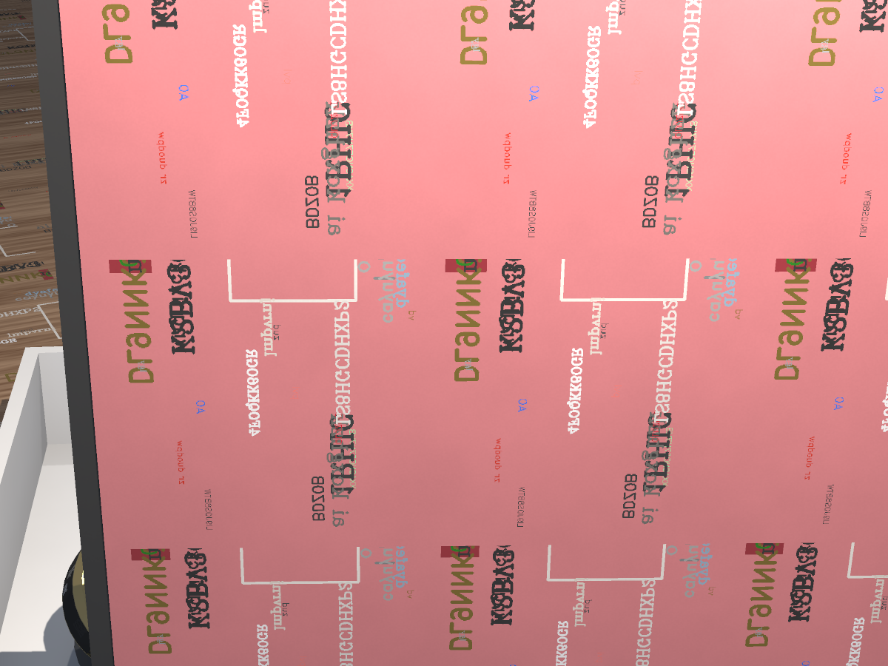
### how far away is the point at (52, 386) from the camera in this shot
[inches] No need to be exact. Digits only.
44

### How much distance separates the camera from the point at (496, 325) (inches)? No need to be exact. Digits only.
23

### Estimate how far from the lens the point at (596, 539) is. [inches] No need to be exact. Digits only.
24

